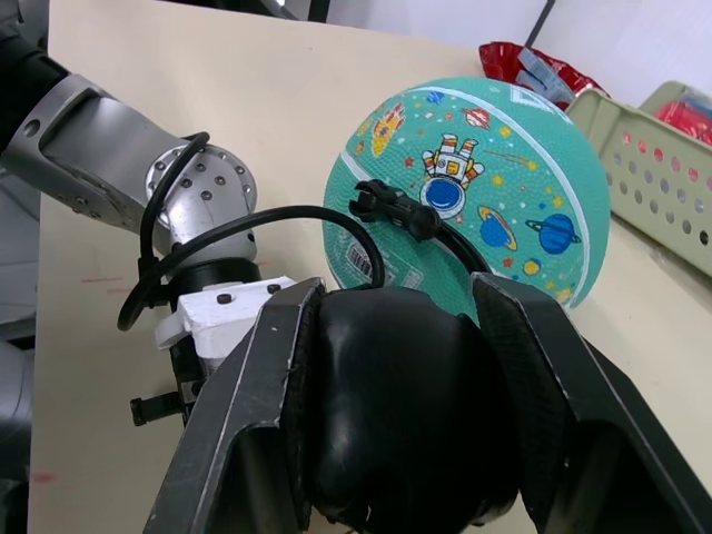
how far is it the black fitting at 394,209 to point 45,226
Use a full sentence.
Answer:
The black fitting at 394,209 and point 45,226 are 26.8 centimeters apart.
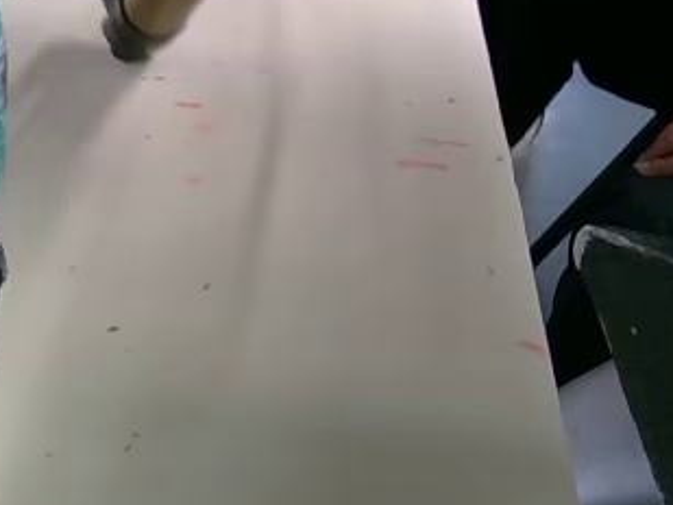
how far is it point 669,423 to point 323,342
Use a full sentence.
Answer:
Point 669,423 and point 323,342 are 17.6 centimeters apart.
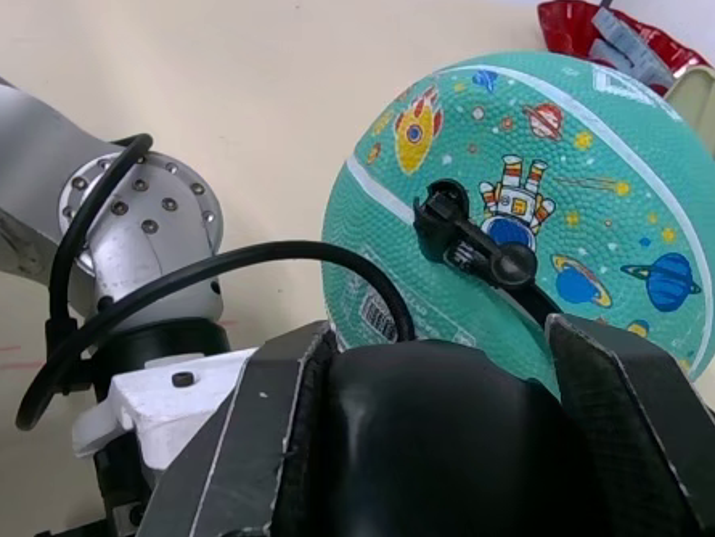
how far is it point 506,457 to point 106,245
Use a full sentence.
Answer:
Point 506,457 and point 106,245 are 18.5 centimeters apart.
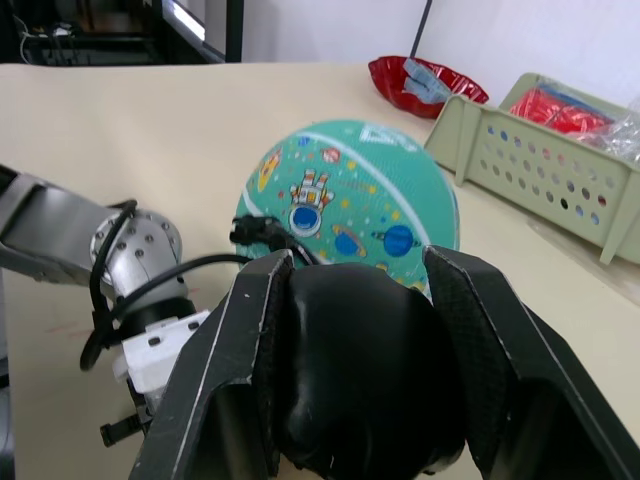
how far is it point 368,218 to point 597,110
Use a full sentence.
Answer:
Point 368,218 and point 597,110 are 53.9 centimeters apart.
